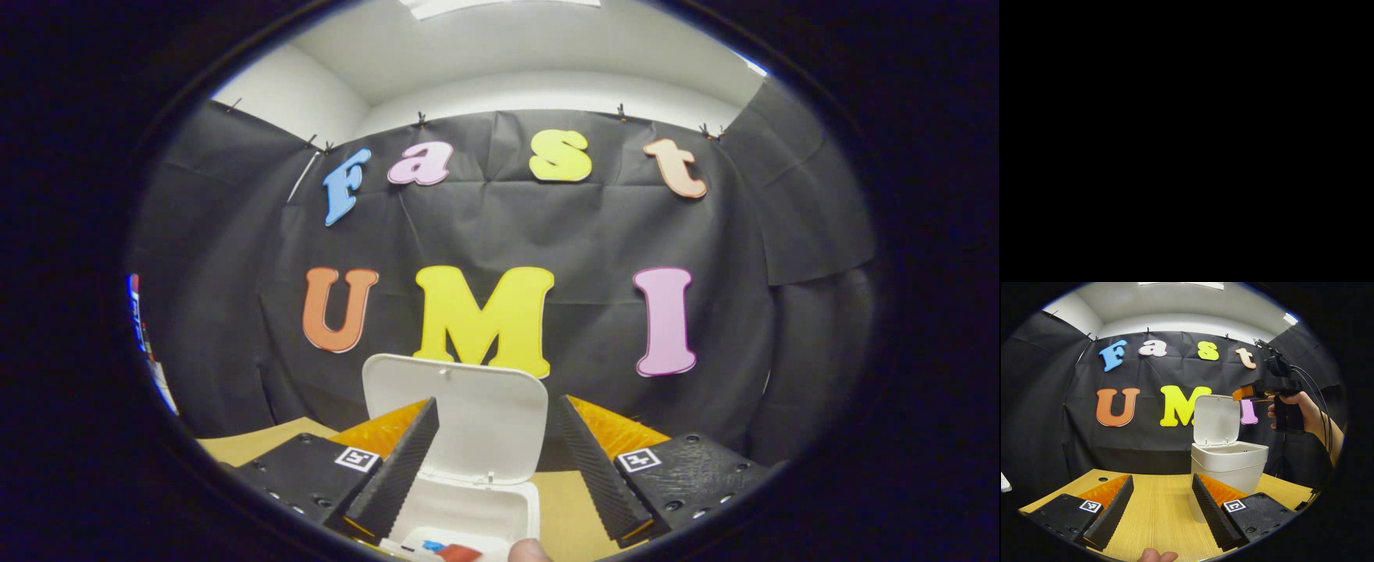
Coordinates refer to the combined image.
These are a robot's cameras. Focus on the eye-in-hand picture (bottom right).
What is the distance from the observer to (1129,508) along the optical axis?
301mm

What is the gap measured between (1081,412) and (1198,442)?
2.491 ft

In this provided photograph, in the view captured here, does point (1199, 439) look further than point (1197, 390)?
No

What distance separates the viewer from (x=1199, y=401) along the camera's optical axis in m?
0.435

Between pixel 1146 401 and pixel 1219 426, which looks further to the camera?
pixel 1146 401

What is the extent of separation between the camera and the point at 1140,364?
777mm

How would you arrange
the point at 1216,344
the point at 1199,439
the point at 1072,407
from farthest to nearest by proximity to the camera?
the point at 1216,344
the point at 1072,407
the point at 1199,439

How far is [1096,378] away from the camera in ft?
2.233

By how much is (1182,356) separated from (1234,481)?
969 millimetres

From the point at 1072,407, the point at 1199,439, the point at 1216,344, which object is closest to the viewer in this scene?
the point at 1199,439

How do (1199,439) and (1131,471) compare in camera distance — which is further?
(1131,471)

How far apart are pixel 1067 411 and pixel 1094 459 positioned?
426 mm

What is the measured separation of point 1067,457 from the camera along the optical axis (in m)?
0.499

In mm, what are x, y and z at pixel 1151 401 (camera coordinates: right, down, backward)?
(-229, -156, -776)

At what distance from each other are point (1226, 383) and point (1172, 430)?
617mm

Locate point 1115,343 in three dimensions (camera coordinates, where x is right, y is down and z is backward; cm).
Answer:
(-57.3, -78.7, -72.1)

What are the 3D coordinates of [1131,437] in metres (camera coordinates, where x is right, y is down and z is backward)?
(-0.341, 0.112, -0.692)

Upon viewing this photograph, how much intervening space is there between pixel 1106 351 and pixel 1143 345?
31.9cm

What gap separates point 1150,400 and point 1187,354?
52.8 centimetres

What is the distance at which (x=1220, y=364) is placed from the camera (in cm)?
94.1

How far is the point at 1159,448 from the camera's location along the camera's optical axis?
722mm

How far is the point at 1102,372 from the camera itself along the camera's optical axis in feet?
2.301

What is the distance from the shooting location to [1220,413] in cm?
45.1
